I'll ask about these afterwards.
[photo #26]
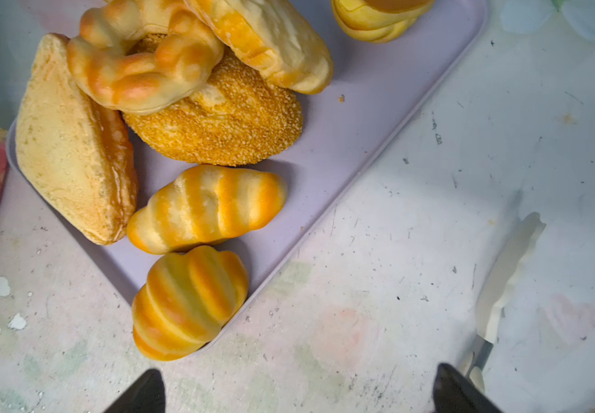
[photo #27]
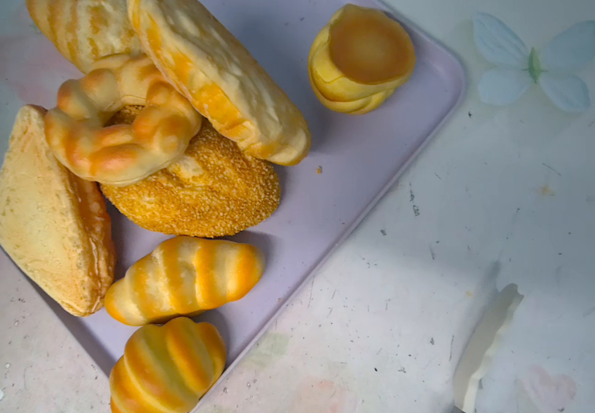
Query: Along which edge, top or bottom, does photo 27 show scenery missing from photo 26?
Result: top
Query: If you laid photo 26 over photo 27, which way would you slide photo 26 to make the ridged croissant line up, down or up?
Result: down
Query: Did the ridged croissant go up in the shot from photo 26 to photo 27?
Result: no
